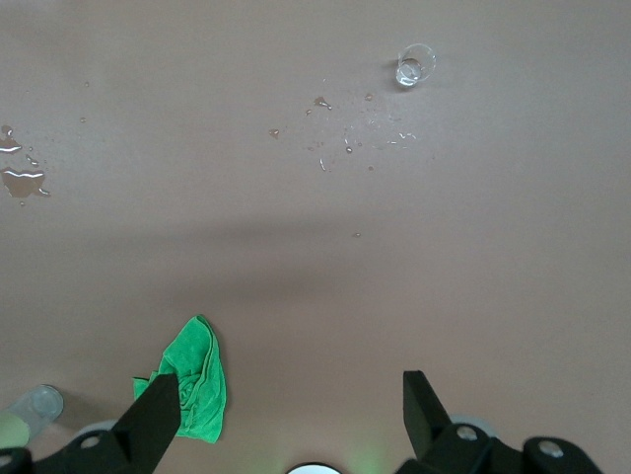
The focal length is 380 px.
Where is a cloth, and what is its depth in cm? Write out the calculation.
Location: (197, 381)
Endpoints: (163, 352), (224, 411)
Size in the image = sqrt((224 - 163)^2 + (411 - 352)^2) = 85 px
Actual size: about 15.4 cm
Distance from the camera = focal length * actual size / size in the image = 380 * 15.4 / 85 = 68.8 cm
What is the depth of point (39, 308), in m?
0.693
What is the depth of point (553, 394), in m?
0.670
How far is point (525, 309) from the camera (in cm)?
64.1
